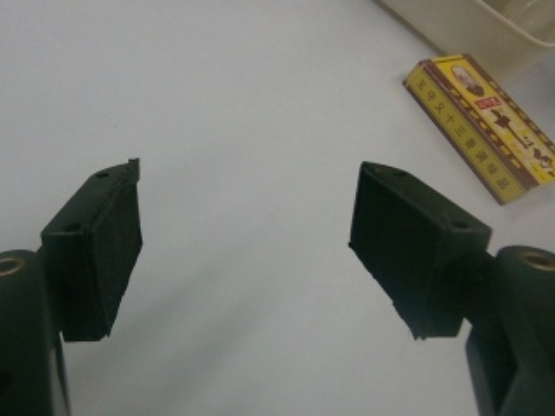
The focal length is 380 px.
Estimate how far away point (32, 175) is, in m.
0.18
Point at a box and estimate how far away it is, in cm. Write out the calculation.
Location: (489, 125)
Edges: (428, 59), (537, 185)
Size in the image = √((537 − 428)² + (185 − 59)²) = 167 px
True size ≈ 11.8 cm
Distance = focal length × true size ÷ size in the image = 380 × 11.8 ÷ 167 = 26.9 cm
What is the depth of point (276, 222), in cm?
20.7
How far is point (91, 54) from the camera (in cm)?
23.5
